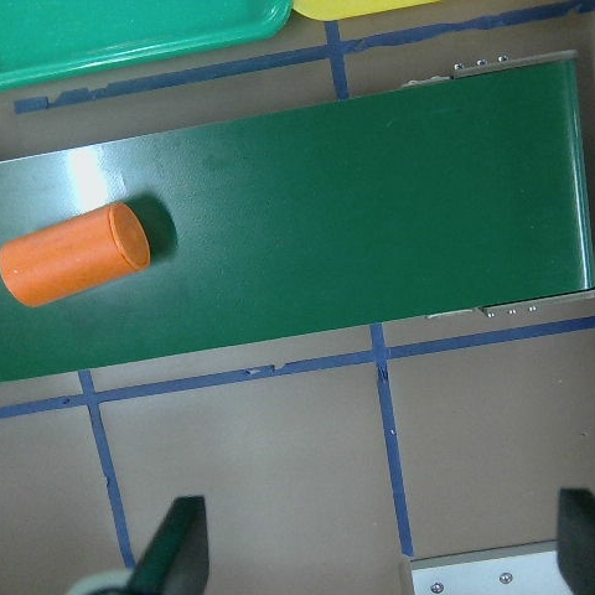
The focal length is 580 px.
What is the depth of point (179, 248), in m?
0.39
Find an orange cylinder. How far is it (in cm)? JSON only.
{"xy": [53, 263], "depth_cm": 36.2}
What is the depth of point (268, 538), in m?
0.51
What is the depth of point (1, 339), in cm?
40.2
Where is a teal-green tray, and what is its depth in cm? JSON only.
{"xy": [6, 44], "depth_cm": 42.9}
